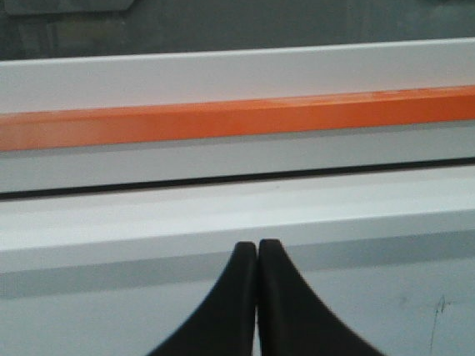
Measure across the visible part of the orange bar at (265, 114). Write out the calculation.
True span ≈ 2.7 cm
Edges: (265, 99), (267, 133)
Apparent span = √((267 - 265)² + (133 - 99)²) = 34 px
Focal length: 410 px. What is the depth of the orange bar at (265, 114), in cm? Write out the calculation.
Distance = focal length · true span / apparent span = 410 · 2.7 / 34 = 32.6 cm
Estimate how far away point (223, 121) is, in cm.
30.8
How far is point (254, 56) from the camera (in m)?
0.313
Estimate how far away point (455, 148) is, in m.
0.357
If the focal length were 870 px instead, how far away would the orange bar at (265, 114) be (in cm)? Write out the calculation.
Distance = focal length · true span / apparent span = 870 · 2.7 / 34 = 69.1 cm
